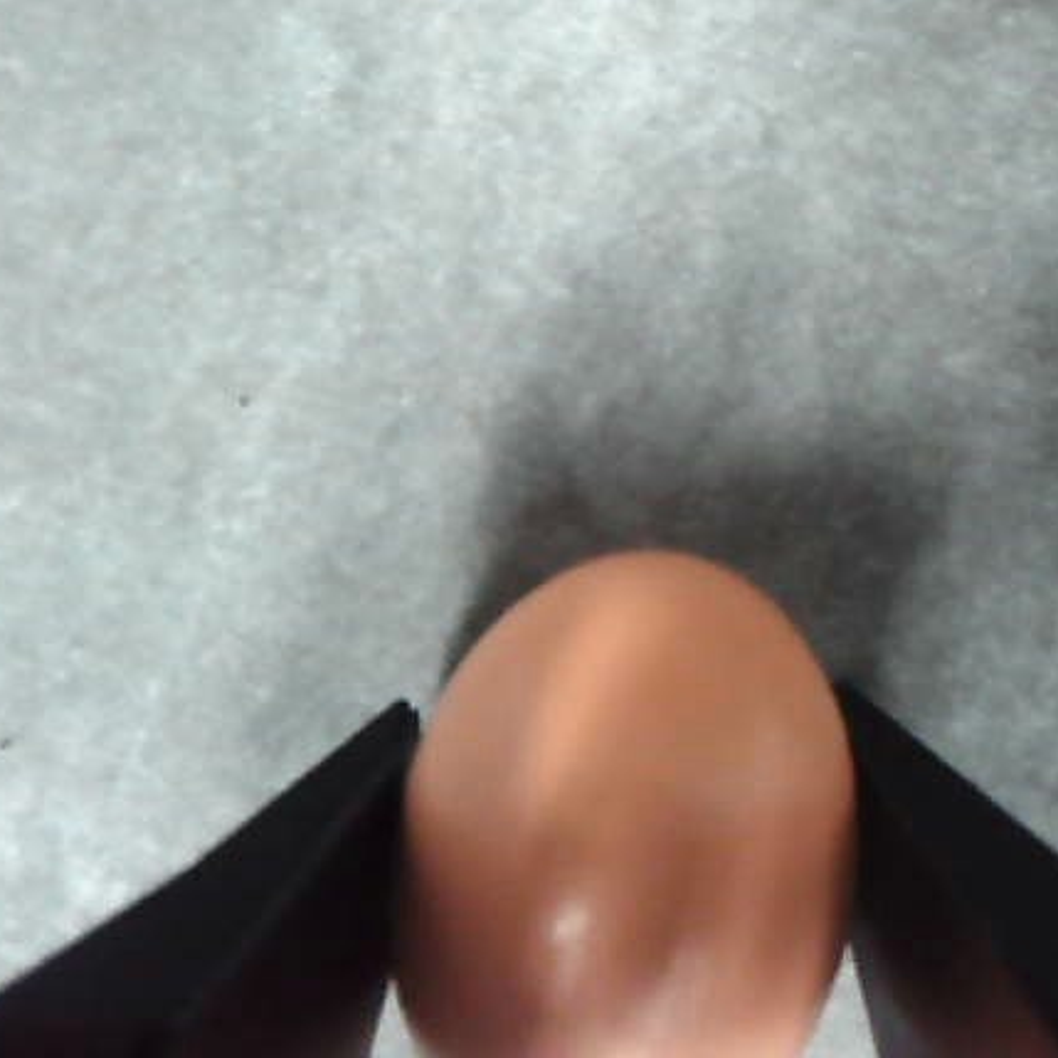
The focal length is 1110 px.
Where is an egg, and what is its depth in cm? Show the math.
Pixel: (632, 775)
Endpoints: (405, 803), (854, 803)
Size in pixels = 854 - 405 = 449 px
True size ~ 3.8 cm
Distance from the camera = focal length * true size / size in pixels = 1110 * 3.8 / 449 = 9.4 cm
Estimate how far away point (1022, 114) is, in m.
0.118
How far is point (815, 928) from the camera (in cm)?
8.8
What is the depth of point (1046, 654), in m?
0.120
